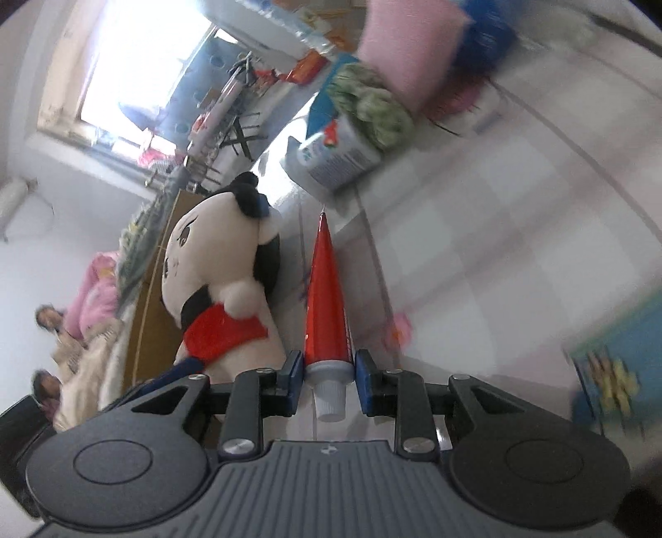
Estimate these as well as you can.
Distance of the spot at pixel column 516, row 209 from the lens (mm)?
Estimated at 132 millimeters.
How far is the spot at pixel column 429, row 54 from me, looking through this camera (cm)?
Somewhere near 15.8 centimeters.
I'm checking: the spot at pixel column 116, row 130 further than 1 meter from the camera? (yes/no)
Yes.
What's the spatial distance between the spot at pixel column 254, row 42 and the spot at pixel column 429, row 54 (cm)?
I'd say 243.3 centimeters.
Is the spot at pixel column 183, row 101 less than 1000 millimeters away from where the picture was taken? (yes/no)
No.
